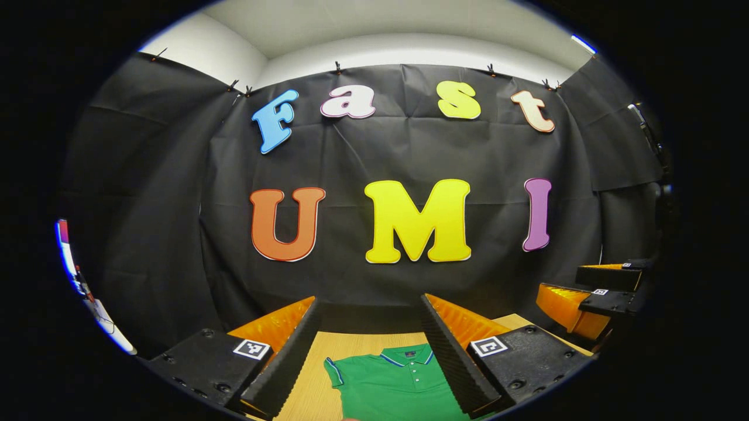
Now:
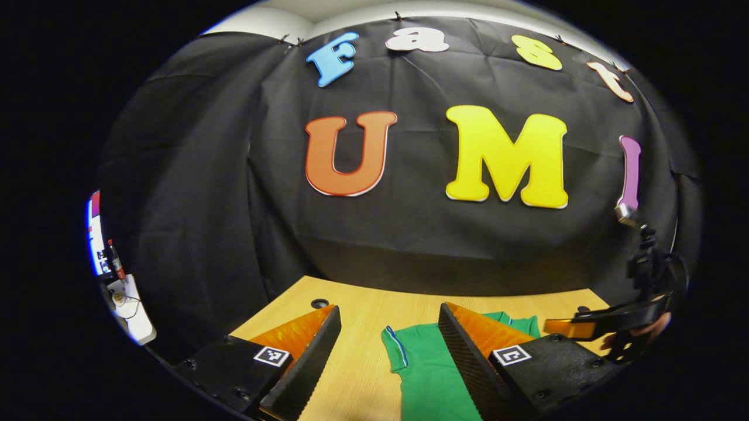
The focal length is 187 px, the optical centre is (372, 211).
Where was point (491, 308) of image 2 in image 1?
[418, 341]
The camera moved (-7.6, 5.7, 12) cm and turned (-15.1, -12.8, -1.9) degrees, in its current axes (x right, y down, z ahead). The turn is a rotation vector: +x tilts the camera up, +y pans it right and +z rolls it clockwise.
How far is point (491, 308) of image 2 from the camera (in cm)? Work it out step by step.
Same point in image 1: (418, 341)
Lens distortion: too large to triangulate
Depth ≈ 33.6 cm
